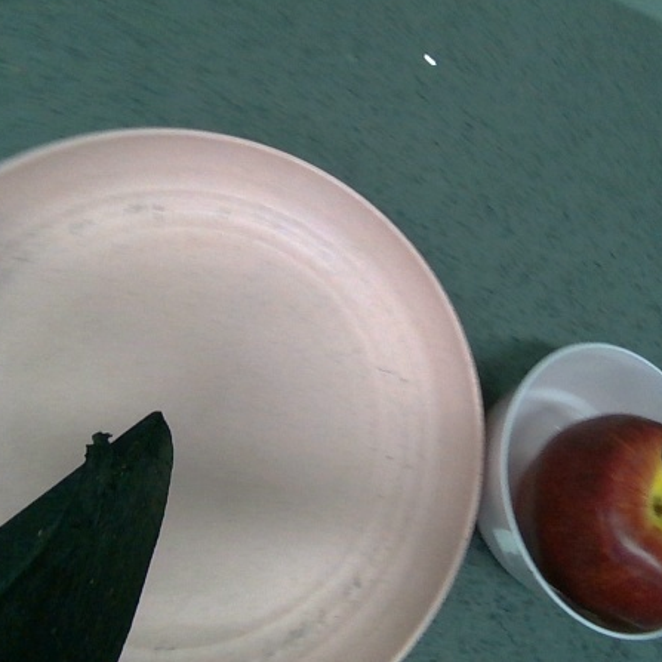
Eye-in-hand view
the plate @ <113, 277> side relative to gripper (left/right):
Left
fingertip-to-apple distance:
15 centimeters
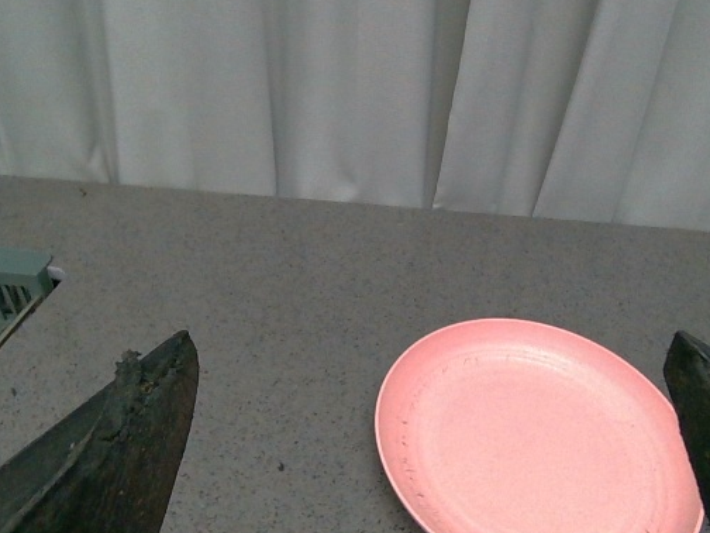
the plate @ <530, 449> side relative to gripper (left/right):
Right
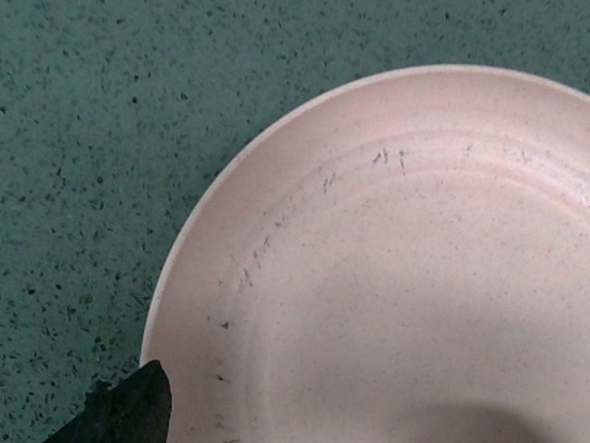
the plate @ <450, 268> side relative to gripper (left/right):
Right
